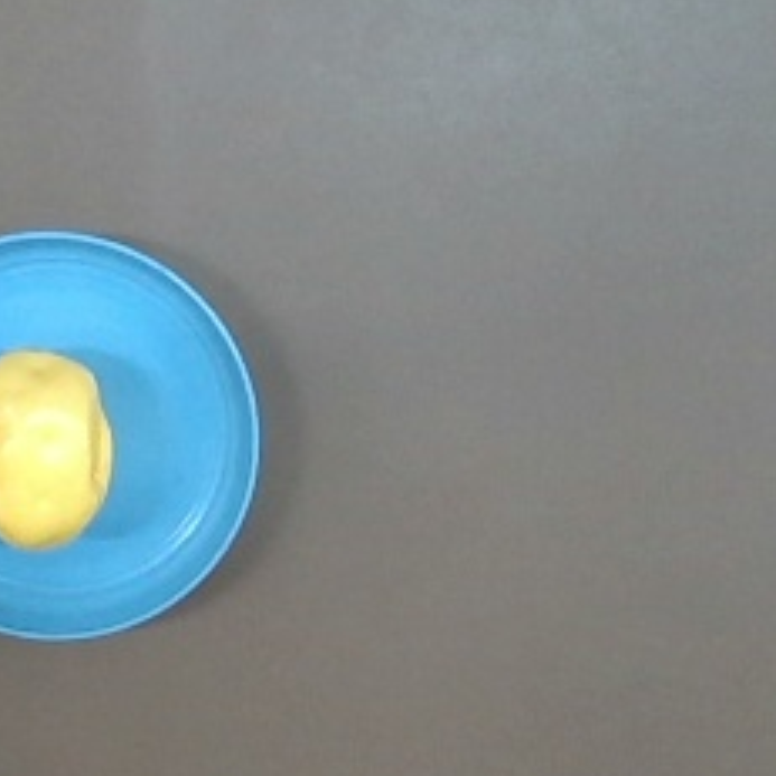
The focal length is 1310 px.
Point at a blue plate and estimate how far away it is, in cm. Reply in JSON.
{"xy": [89, 300], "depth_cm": 62.7}
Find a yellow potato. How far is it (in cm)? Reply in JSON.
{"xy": [45, 445], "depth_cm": 58.4}
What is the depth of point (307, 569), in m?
0.651
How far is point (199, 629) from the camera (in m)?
0.657
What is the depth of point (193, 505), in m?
0.636
